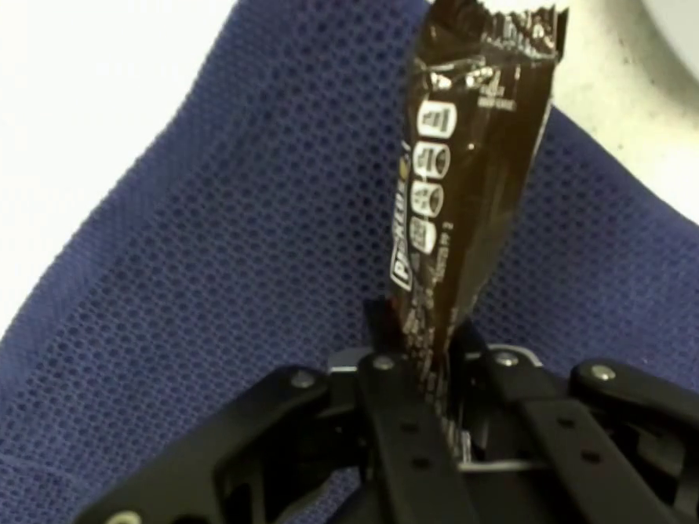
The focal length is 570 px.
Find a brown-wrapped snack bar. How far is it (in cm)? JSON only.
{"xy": [486, 53], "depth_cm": 10.7}
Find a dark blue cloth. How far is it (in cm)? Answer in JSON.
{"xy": [207, 283], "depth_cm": 20.5}
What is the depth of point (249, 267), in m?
0.203
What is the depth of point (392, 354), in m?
0.128
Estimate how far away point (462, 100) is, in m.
0.110
